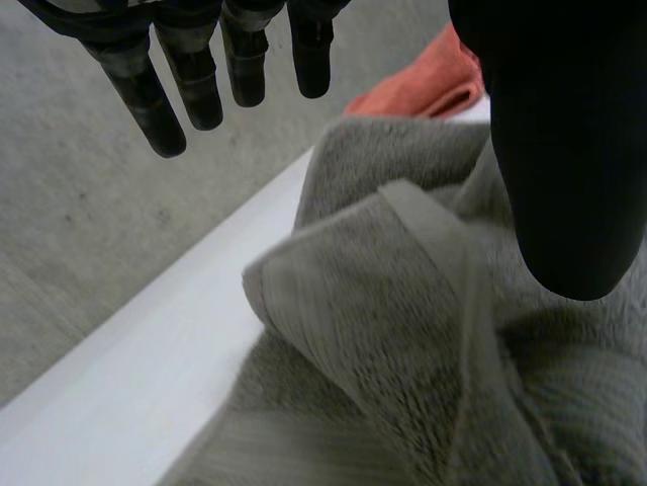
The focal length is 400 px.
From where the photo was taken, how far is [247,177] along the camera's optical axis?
777 millimetres

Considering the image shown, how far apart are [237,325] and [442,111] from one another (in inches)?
13.19

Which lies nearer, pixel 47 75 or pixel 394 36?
pixel 47 75

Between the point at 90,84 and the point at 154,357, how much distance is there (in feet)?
1.591

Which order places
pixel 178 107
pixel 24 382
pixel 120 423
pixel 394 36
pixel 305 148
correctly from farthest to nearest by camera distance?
pixel 394 36, pixel 305 148, pixel 178 107, pixel 24 382, pixel 120 423

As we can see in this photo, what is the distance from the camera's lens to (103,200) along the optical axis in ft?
2.016

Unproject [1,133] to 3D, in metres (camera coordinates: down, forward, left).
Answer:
(-0.155, 0.540, 0.443)

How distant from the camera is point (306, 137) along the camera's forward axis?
0.876 meters

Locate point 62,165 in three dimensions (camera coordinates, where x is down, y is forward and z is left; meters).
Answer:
(-0.120, 0.583, 0.389)

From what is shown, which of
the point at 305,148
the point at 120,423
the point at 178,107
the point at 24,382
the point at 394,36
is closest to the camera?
the point at 120,423

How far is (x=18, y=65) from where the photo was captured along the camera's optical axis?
55.7 centimetres

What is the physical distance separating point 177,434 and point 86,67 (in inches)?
24.06

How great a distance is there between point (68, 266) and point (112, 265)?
0.060 metres

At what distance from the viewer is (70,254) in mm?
582

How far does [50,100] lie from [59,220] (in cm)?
17.6

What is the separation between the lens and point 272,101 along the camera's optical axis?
825 mm

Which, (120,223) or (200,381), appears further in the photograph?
(120,223)

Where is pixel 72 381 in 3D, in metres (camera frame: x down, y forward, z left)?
(0.150, 0.438, 0.281)

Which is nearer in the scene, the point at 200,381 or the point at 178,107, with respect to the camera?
the point at 200,381

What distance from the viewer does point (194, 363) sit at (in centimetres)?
29.8

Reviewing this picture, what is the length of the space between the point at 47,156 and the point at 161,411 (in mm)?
488

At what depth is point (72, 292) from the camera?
58.1 centimetres

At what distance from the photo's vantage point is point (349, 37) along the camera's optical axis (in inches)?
38.57
